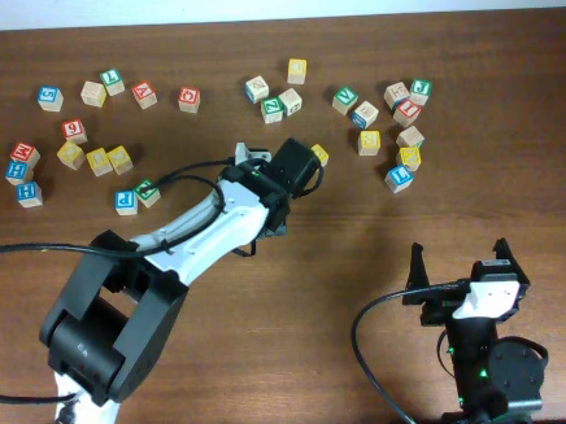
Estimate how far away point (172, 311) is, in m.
0.478
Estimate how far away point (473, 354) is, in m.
0.680
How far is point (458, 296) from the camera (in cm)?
70.6
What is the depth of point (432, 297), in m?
0.706
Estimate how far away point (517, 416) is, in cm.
63.3
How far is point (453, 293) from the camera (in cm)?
70.7
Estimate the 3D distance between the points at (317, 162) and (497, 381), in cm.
32.3
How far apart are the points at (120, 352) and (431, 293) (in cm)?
39.5
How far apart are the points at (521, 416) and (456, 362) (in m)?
0.093
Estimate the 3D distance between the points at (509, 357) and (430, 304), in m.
0.120
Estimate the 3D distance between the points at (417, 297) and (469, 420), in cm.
14.7
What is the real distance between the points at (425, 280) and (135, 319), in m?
0.388
